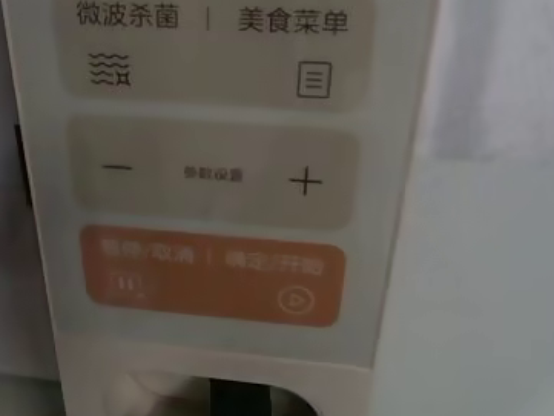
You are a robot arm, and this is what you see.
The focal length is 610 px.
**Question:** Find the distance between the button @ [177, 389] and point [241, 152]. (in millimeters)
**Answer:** Approximately 72 mm.

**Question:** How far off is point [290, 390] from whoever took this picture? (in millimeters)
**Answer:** Approximately 163 mm.

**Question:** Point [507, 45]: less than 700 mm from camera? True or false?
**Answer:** True.

